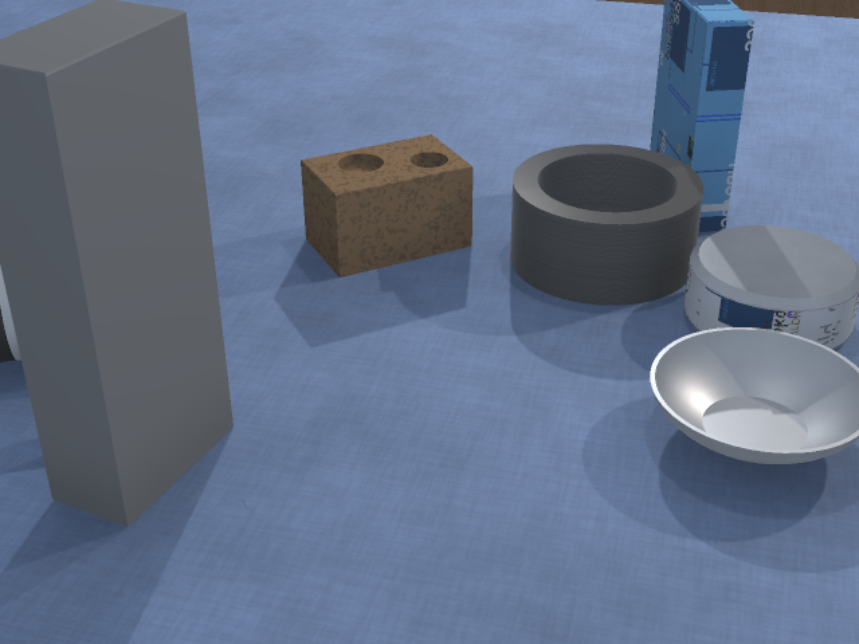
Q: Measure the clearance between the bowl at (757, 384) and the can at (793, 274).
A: 1.1cm
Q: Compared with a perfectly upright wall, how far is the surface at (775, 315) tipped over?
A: 1°
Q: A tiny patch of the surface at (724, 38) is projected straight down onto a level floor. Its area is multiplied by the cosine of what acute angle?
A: 90°
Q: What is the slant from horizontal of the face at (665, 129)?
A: 90°
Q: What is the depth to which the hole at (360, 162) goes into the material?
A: 0.6cm
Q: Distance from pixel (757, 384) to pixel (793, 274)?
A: 6.7cm
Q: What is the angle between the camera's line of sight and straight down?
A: 58°
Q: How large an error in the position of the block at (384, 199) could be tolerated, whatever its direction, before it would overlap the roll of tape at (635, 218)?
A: 2.3cm
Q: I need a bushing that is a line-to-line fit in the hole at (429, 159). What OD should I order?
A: 2.2cm
